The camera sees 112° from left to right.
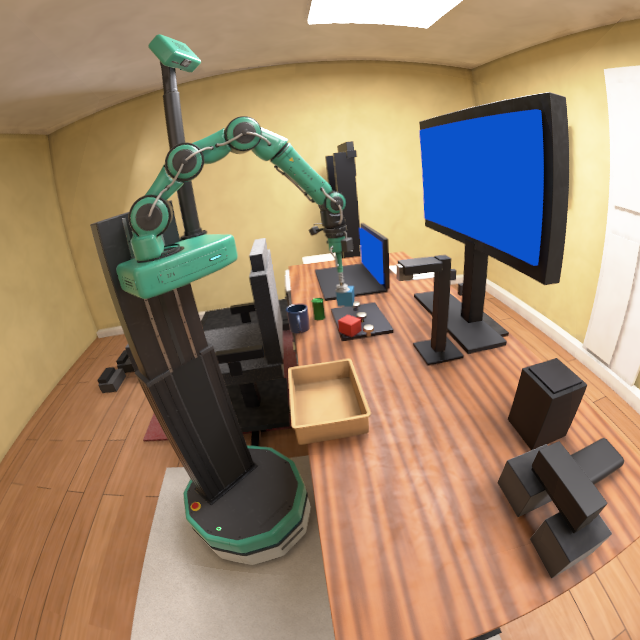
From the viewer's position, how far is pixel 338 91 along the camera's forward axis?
2717 mm

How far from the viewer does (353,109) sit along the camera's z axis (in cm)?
281.7

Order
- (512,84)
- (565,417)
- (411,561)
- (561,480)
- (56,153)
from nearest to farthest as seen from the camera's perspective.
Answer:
(561,480) → (411,561) → (565,417) → (512,84) → (56,153)

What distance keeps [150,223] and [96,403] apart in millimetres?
2370

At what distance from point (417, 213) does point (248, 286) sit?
2039 mm

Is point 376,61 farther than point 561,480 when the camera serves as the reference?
Yes

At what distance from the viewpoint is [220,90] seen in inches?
101.34

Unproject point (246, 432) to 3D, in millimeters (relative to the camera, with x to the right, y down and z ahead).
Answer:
(-453, 693, 1895)

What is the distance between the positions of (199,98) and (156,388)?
3.010 metres

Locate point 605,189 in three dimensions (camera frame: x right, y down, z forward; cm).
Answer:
(206.7, -94.5, 158.3)

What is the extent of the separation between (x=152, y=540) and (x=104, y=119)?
12.331 feet

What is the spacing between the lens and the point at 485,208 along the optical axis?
0.792 meters

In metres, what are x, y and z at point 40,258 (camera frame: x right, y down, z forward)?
(-2.901, -0.638, 2.469)

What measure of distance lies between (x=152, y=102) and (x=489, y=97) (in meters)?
3.512

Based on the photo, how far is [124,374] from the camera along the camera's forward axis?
2.583 m

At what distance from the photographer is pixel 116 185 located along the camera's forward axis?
282.0 centimetres

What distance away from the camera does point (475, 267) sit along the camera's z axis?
3.133 ft

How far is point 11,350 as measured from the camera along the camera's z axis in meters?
1.964

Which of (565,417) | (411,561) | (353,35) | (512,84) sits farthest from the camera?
(512,84)

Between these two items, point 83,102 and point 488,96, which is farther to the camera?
point 488,96

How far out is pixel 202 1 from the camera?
1.123 m

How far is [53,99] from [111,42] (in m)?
1.006

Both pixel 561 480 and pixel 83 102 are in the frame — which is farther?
pixel 83 102
